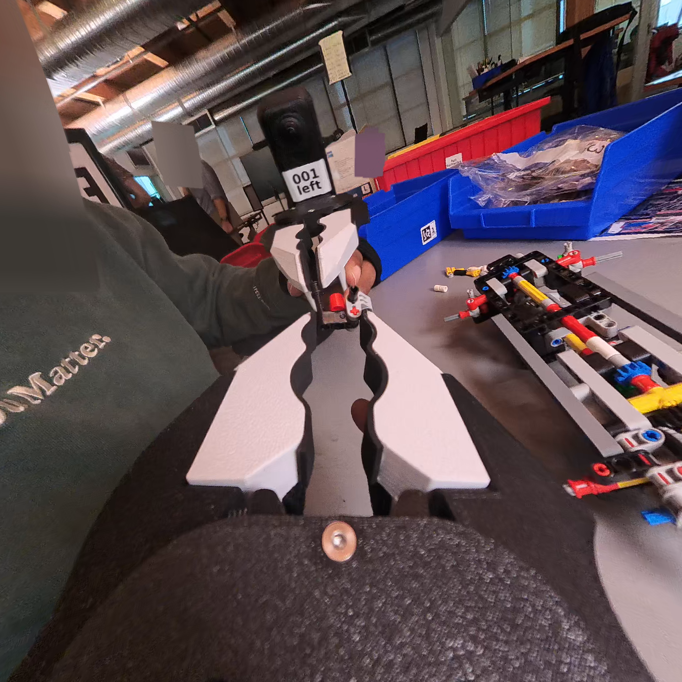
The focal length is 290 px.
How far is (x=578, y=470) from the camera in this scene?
15.7 cm

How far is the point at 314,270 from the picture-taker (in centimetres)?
24.3

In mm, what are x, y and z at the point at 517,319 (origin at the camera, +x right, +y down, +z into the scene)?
(127, -16, 207)

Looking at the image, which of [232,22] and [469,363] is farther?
[232,22]

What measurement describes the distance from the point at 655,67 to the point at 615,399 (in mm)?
6494

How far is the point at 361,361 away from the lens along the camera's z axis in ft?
1.026

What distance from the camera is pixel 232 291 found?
40.5 centimetres

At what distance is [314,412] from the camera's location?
272 millimetres

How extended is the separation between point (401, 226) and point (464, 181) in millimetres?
135

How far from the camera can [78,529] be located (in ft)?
0.533

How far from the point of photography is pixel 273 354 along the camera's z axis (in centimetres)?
10.2

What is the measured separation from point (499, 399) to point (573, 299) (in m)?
0.084

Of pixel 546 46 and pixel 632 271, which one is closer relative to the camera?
pixel 632 271

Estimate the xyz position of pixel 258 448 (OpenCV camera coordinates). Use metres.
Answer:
(-0.020, 0.026, 0.069)

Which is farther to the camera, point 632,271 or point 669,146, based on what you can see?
point 669,146

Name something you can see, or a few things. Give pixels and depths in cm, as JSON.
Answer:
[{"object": "chassis", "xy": [575, 332], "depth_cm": 17.7}]

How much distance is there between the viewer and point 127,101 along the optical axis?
413.5 centimetres

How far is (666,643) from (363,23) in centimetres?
667.6
